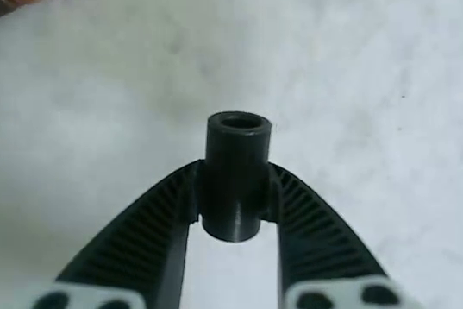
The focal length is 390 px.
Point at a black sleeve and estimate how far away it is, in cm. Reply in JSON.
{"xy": [238, 136], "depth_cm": 11.1}
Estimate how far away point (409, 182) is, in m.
0.155
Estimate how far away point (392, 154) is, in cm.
15.2
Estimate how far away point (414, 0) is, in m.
0.135
